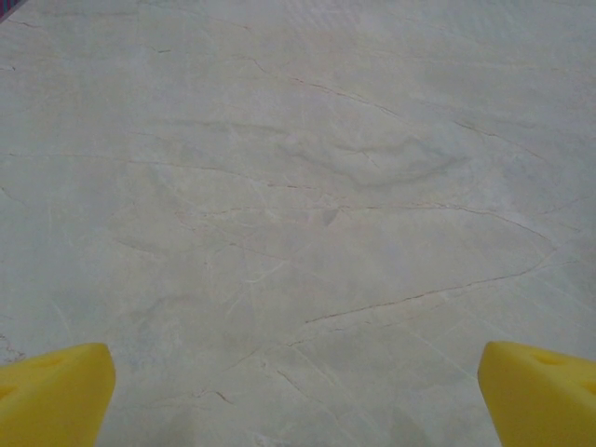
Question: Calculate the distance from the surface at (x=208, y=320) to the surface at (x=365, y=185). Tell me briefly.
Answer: The distance separating the surface at (x=208, y=320) and the surface at (x=365, y=185) is roughly 9.8 cm.

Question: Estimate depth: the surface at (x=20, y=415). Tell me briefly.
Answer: The depth of the surface at (x=20, y=415) is 6.4 cm.

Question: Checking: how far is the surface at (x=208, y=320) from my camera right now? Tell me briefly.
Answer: In this image, the depth of the surface at (x=208, y=320) is roughly 14.2 cm.

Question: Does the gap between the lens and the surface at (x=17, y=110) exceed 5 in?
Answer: yep

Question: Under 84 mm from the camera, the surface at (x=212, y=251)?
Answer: nope

